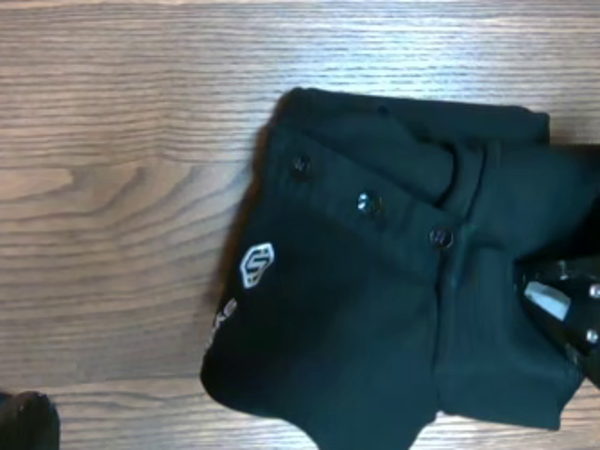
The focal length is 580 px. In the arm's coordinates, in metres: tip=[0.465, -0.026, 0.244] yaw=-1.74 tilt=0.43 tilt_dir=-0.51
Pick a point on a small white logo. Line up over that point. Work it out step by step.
Small white logo: at (257, 262)
Going straight down, the gripper lands at: (275, 267)
Error right in the picture: about -0.009 m
Error up in the picture: about 0.001 m
Picture right, in the arm's axes = (cos(yaw), sin(yaw)) = (cos(-1.74), sin(-1.74)) = (-0.168, -0.986)
Picture up, in the arm's axes = (-sin(yaw), cos(yaw)) = (0.986, -0.168)
Move = error right * picture right + error up * picture up = -0.009 * (-0.168, -0.986) + 0.001 * (0.986, -0.168) = (0.002, 0.009) m
Goal = tip + move = (0.465, -0.026) + (0.002, 0.009) = (0.467, -0.017) m
Length of the move = sqrt(0.002^2 + 0.009^2) = 0.009 m
Lined up before the move (within 0.02 m)? 0.009 < 0.02, so yes
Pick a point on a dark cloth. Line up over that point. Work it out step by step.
Dark cloth: at (416, 192)
Going straight down, the gripper lands at: (275, 267)
Error right in the picture: about 0.068 m
Error up in the picture: about 0.038 m
Picture right, in the arm's axes = (cos(yaw), sin(yaw)) = (cos(-1.74), sin(-1.74)) = (-0.168, -0.986)
Picture up, in the arm's axes = (-sin(yaw), cos(yaw)) = (0.986, -0.168)
Move = error right * picture right + error up * picture up = 0.068 * (-0.168, -0.986) + 0.038 * (0.986, -0.168) = (0.026, -0.073) m
Goal = tip + move = (0.465, -0.026) + (0.026, -0.073) = (0.491, -0.099) m
Length of the move = sqrt(0.026^2 + (-0.073)^2) = 0.077 m
Lined up before the move (within 0.02 m)? 0.077 >= 0.02, so no
